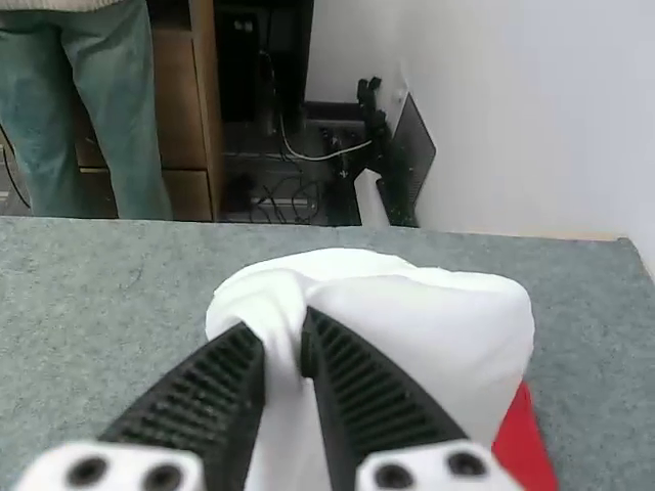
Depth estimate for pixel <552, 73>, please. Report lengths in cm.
71.2 centimeters

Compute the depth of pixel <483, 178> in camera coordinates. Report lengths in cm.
92.7 centimeters

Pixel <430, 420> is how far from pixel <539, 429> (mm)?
381 millimeters

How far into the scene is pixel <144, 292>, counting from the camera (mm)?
458 millimeters

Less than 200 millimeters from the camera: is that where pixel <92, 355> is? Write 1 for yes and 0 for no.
0

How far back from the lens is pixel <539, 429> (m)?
0.403 meters

